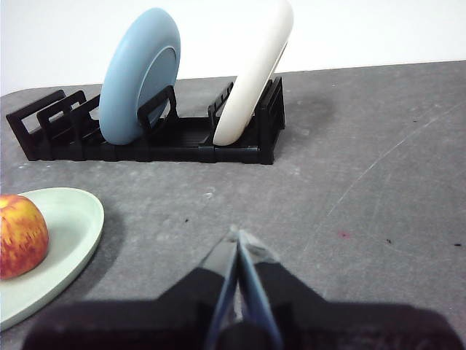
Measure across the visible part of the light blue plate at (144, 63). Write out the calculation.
Real span ≈ 18.2 cm
Edges: (107, 141), (170, 17)
Apparent span = √((170 - 107)² + (141 - 17)²) = 139 px
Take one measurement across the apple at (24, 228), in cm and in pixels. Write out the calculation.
Real span ≈ 6.8 cm
Edges: (24, 197), (24, 272)
Apparent span = 272 - 197 = 75 px
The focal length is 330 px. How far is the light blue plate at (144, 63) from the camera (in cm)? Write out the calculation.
Depth = focal length · real span / apparent span = 330 · 18.2 / 139 = 43.2 cm
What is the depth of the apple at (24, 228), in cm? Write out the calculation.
Depth = focal length · real span / apparent span = 330 · 6.8 / 75 = 29.9 cm
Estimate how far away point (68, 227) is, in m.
0.37
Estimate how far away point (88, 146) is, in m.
0.49
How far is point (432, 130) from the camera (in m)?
0.43
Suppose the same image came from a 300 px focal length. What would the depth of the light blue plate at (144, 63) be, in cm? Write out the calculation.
Depth = focal length · real span / apparent span = 300 · 18.2 / 139 = 39.3 cm
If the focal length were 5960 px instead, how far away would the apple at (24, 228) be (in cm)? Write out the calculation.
Depth = focal length · real span / apparent span = 5960 · 6.8 / 75 = 540.4 cm
